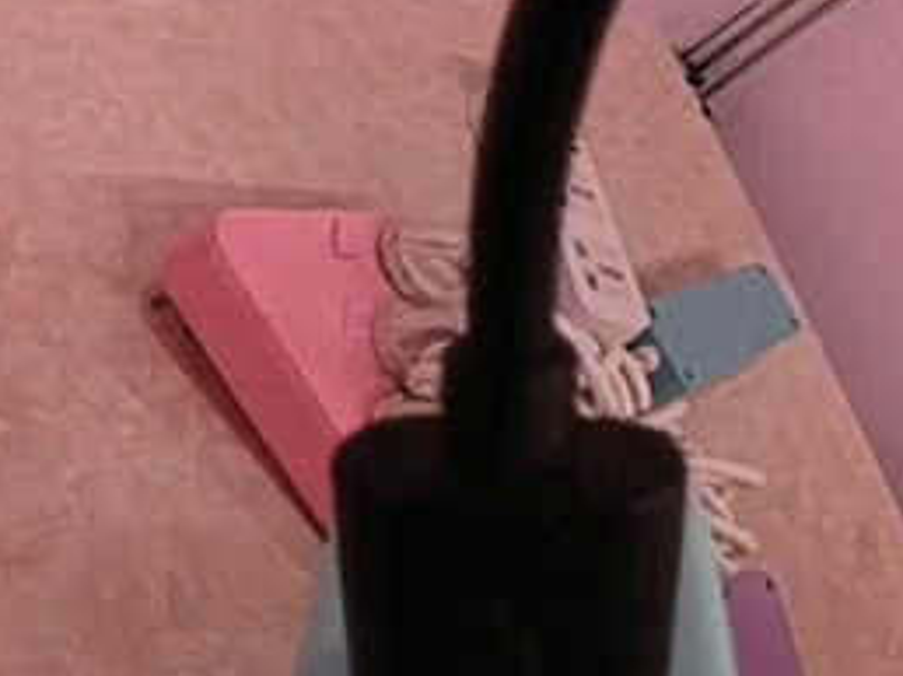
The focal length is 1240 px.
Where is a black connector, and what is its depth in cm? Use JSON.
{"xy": [509, 593], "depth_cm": 5.6}
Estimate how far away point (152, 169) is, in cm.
44.6
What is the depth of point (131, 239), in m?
0.425
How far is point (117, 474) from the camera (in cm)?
38.2
